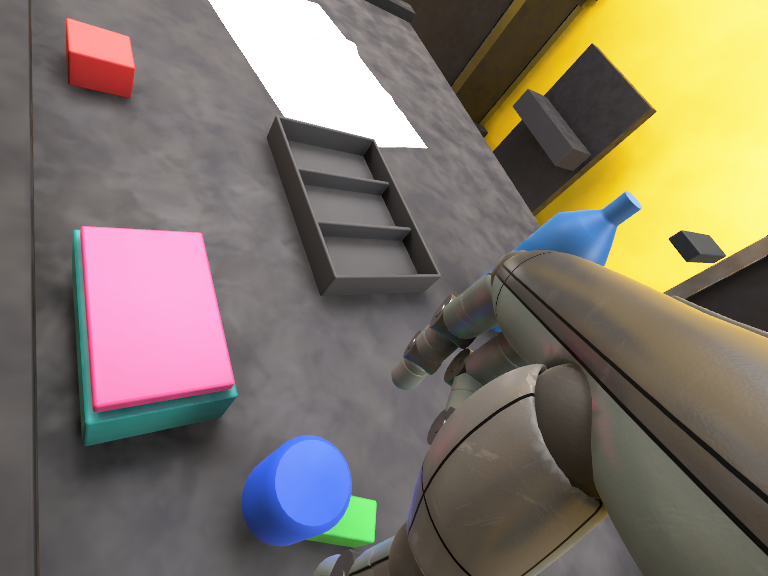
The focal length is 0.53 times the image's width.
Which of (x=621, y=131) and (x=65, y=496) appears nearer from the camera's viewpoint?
(x=65, y=496)

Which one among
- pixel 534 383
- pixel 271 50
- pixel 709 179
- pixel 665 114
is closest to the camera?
pixel 534 383

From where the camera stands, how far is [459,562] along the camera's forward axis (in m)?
0.089

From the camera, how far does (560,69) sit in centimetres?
223.5

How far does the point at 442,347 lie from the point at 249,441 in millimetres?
177

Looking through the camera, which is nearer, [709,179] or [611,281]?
[611,281]

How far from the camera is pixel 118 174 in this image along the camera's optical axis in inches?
14.10

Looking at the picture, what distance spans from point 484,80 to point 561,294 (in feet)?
8.375

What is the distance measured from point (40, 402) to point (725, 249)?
2180mm

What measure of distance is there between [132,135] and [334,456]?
348 mm

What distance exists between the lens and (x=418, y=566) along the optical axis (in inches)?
3.87

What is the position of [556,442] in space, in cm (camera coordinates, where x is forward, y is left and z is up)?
(7.9, -3.2, -2.9)

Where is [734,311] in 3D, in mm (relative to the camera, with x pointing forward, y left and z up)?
(784, -658, -44)

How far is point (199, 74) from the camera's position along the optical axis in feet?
1.608

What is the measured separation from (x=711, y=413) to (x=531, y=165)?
7.323 feet

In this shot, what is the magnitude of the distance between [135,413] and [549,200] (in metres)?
2.108

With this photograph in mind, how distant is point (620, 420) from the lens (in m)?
0.068

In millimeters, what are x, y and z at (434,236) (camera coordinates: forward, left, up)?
(565, -68, 70)

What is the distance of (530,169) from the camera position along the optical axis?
2090mm

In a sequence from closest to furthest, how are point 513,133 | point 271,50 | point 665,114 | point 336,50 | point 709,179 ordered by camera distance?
1. point 271,50
2. point 336,50
3. point 709,179
4. point 665,114
5. point 513,133

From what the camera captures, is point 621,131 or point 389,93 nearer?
point 389,93

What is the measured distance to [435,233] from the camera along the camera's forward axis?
1.873 feet

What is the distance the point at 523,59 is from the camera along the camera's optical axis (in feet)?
7.508
